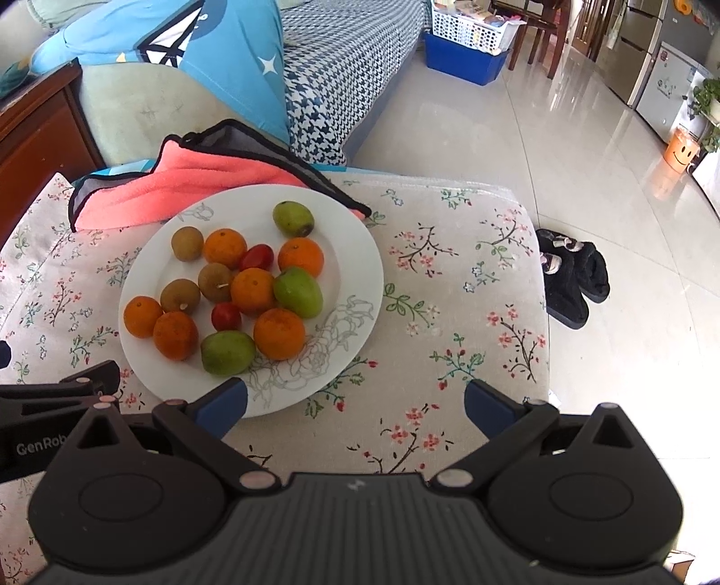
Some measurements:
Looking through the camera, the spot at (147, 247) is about 245 millimeters away.
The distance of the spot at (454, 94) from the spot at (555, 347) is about 1131 millimeters.
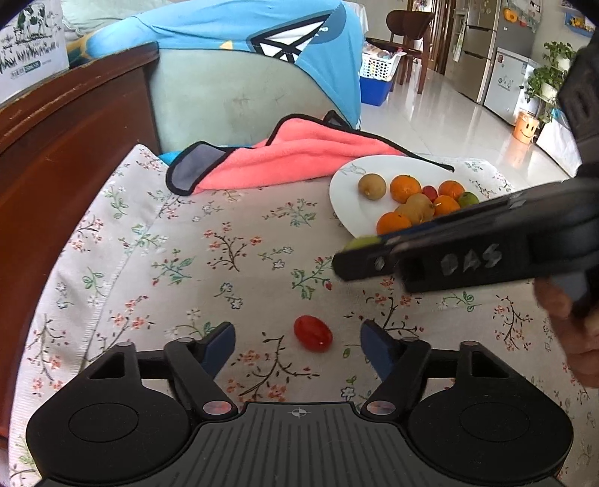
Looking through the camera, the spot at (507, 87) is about 1657 millimeters away.
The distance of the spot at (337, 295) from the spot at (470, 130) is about 1895 millimeters.
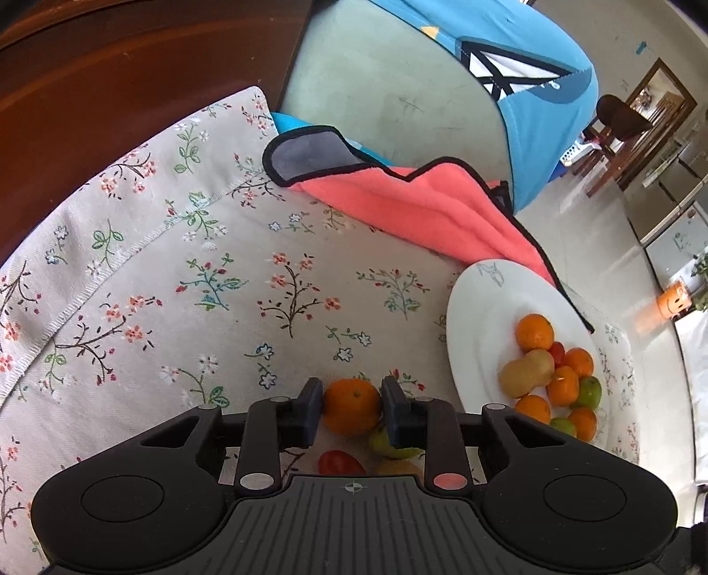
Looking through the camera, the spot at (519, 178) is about 302 millimeters away.
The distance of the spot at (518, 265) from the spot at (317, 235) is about 189 millimeters.
